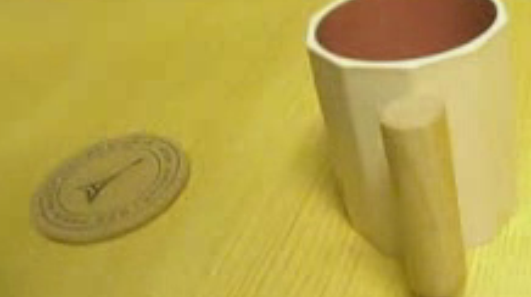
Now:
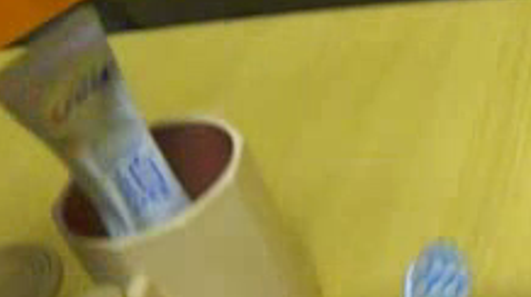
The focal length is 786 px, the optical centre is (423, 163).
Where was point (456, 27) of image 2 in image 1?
out of view
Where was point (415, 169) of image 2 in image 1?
out of view
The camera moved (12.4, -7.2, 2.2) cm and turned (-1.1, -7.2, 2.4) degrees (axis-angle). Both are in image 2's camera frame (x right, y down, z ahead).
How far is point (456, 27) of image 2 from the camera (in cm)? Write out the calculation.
Match in image 1: out of view, so can't triangulate
Depth by eye ≈ 49.4 cm
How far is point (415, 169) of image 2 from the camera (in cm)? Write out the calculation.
Match in image 1: out of view, so can't triangulate
Depth by eye ≈ 38.9 cm
